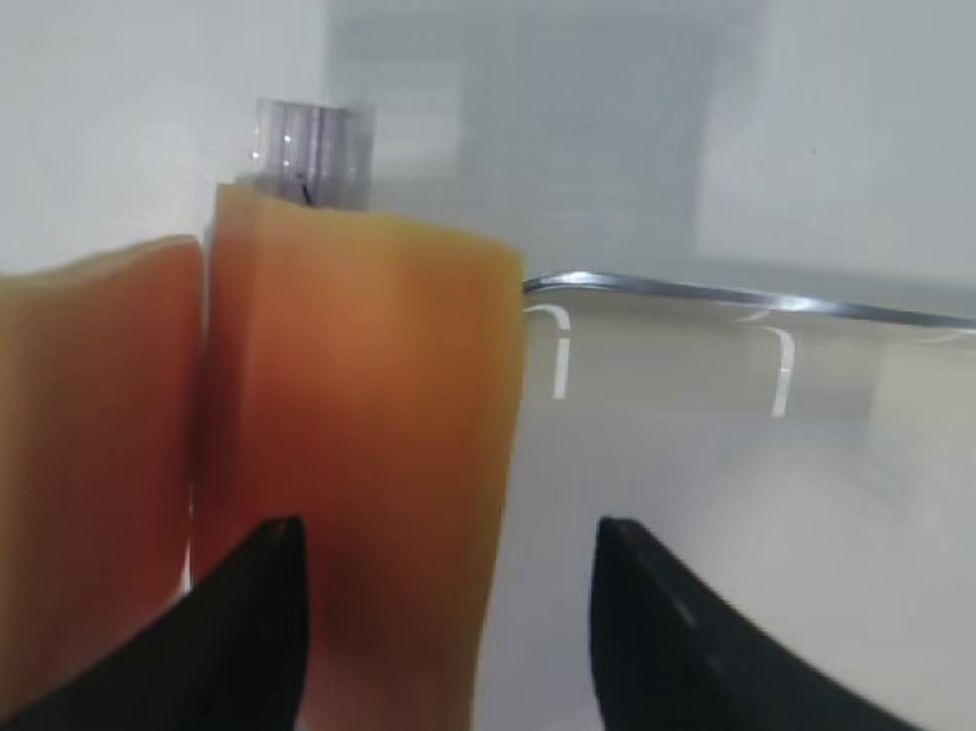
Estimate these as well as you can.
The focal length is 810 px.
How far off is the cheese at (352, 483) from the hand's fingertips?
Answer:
Roughly 0.8 in
